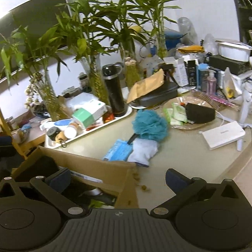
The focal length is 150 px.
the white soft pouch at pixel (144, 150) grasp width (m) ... 0.072
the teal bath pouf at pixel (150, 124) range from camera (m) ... 0.456
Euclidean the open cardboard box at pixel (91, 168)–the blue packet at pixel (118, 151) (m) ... 0.213
